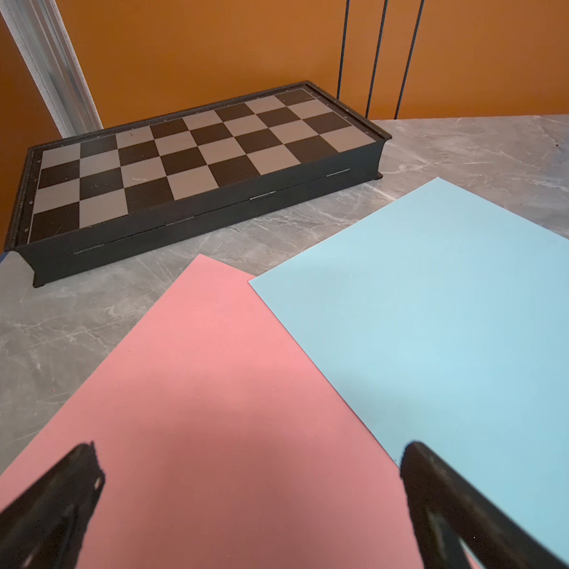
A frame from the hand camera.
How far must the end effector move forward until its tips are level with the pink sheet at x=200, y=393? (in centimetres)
7.2 cm along the approach axis.
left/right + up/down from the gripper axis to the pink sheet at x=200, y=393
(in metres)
The gripper should go 0.029 m to the left and 0.048 m down.
